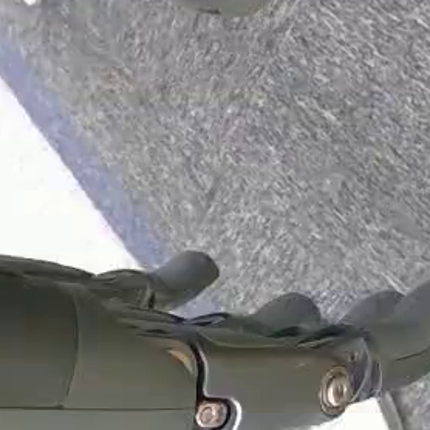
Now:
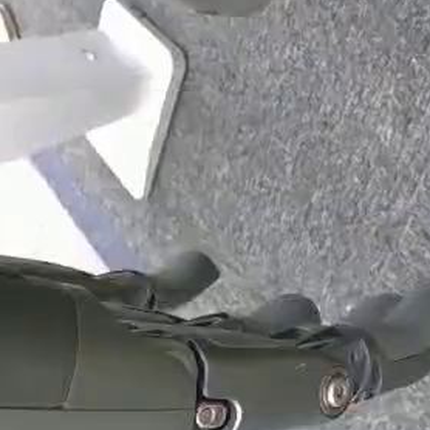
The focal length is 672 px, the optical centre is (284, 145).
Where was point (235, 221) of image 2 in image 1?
[127, 29]
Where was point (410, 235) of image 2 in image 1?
[290, 42]
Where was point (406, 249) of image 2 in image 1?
[285, 56]
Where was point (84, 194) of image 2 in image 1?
out of view
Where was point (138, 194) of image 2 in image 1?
out of view
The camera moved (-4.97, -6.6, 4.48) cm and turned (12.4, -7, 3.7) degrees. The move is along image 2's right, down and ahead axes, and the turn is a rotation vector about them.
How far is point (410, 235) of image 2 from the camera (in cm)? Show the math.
Same point in image 1: (290, 42)
Lens distortion: small
Corrected for the turn = (290, 42) rotated by (-12.4, 7, -3.7) degrees = (370, 185)
Shift in y = 185 - 235 = -50 px
Pixels from centre = 185 - 145 = 40 px
Depth = (focal length × move down - pixels from centre × move ahead) / shift = (672 × (-6.6) - 40 × 4.48) / (-50) = (-4435.2 - 179.2) / (-50) = -4614.4 / (-50) = 92.3 cm
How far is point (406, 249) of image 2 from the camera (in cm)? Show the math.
Same point in image 1: (285, 56)
Lens distortion: small
Corrected for the turn = (285, 56) rotated by (-12.4, 7, -3.7) degrees = (367, 199)
Shift in y = 199 - 249 = -50 px
Pixels from centre = 199 - 145 = 54 px
Depth = (focal length × move down - pixels from centre × move ahead) / shift = (672 × (-6.6) - 54 × 4.48) / (-50) = (-4435.2 - 241.92) / (-50) = -4677.12 / (-50) = 93.5 cm
